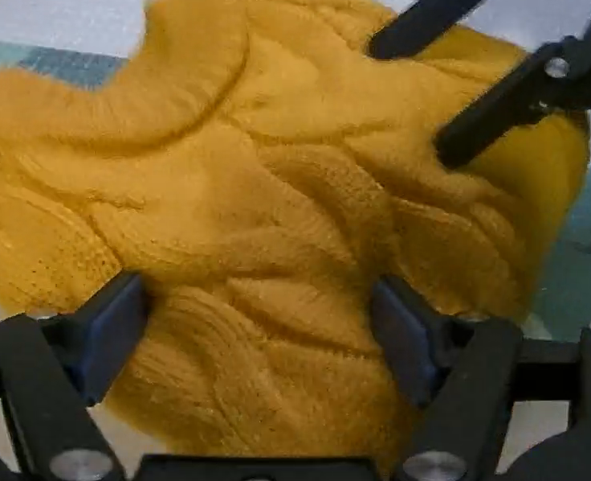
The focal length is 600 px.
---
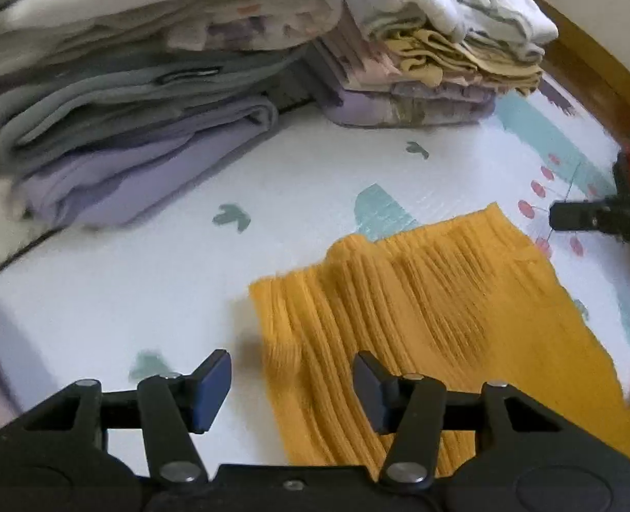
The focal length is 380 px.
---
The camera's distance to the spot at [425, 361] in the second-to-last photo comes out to 10.4 cm.
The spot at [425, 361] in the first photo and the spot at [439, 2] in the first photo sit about 14.3 cm from each other.
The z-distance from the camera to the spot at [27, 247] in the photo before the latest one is 16.4 cm.
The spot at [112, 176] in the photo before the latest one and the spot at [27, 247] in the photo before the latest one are 3.4 cm apart.
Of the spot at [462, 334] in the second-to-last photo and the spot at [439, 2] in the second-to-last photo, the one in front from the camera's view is the spot at [462, 334] in the second-to-last photo.
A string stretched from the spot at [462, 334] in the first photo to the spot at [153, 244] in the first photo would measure 8.5 cm.
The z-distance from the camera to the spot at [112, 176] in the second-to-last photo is 17.6 cm.
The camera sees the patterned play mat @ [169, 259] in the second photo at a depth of 23.0 cm.
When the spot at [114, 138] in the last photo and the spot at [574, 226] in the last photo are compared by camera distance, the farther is the spot at [574, 226] in the last photo.
